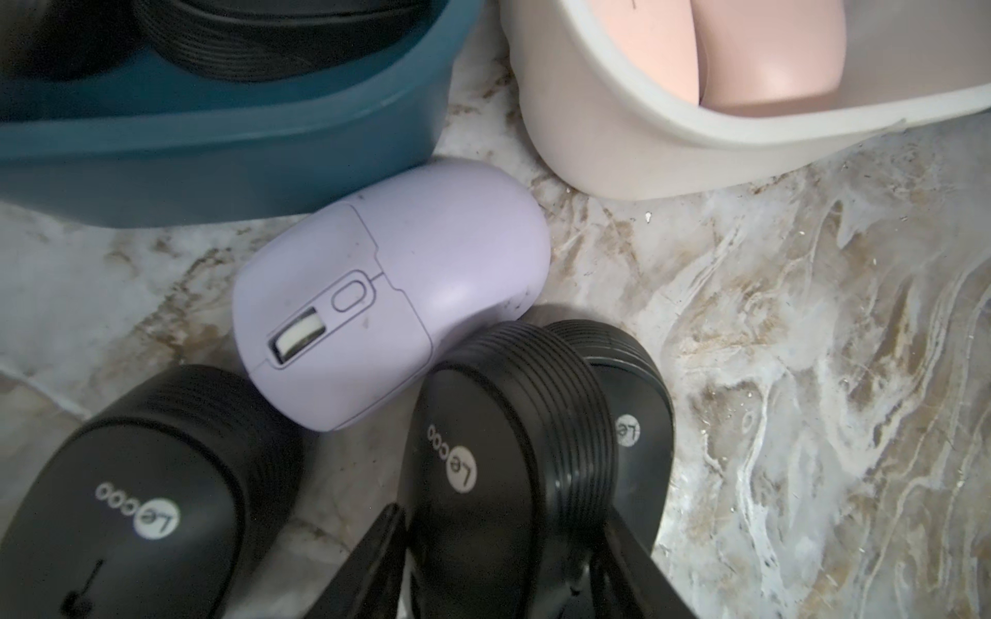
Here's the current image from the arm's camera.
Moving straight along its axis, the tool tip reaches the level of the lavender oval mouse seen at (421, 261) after 3.1 cm.
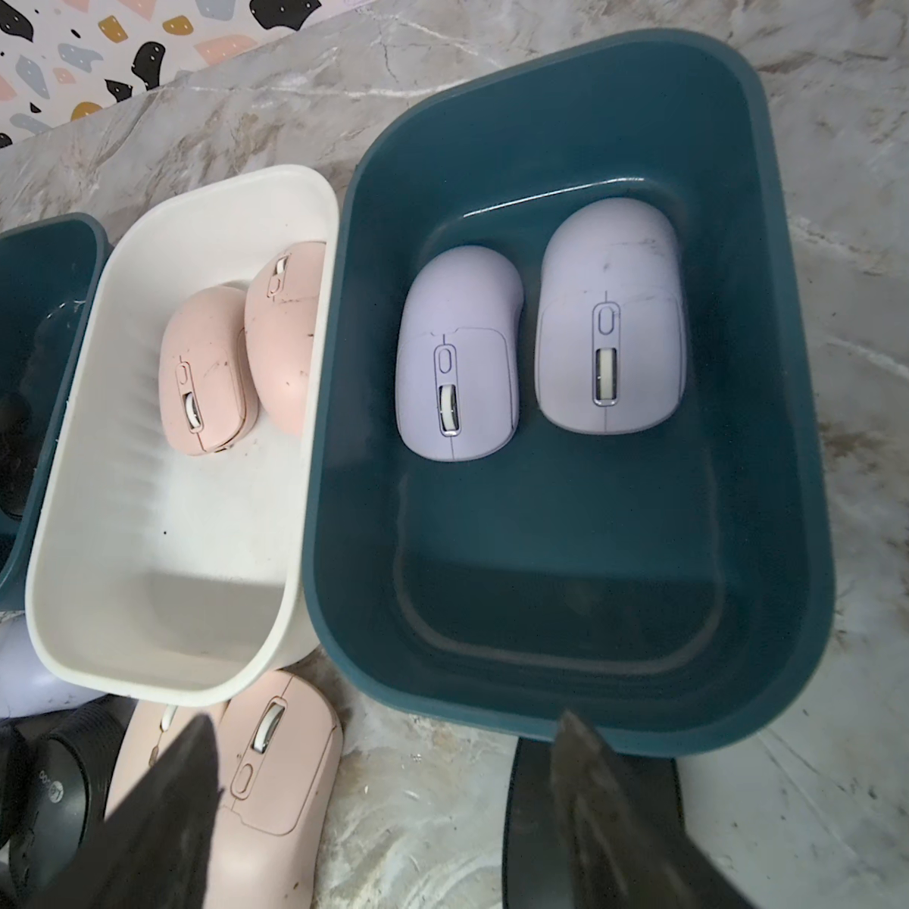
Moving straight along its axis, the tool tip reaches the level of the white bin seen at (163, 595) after 17.1 cm.
